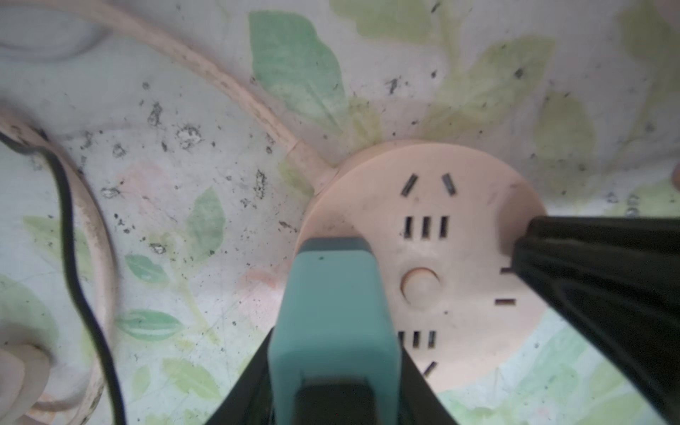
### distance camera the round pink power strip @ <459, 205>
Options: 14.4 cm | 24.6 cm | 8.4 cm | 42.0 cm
8.4 cm

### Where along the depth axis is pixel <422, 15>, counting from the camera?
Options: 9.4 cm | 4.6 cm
9.4 cm

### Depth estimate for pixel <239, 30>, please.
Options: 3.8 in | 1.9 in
3.8 in

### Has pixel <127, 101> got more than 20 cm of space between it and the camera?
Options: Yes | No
No

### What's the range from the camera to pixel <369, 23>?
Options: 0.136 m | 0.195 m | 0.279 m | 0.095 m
0.095 m

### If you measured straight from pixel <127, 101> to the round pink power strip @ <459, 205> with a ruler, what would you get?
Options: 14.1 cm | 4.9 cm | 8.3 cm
14.1 cm

